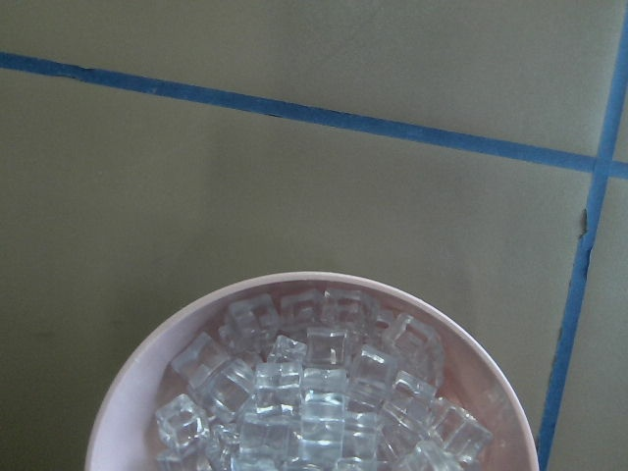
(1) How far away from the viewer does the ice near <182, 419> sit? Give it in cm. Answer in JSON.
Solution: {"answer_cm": 24.7}
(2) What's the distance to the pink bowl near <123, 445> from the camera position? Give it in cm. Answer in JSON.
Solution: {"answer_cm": 22.5}
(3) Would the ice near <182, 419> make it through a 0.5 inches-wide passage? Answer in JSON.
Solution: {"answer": false}
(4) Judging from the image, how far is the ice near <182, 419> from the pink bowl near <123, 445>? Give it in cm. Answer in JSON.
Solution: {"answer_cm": 3.2}
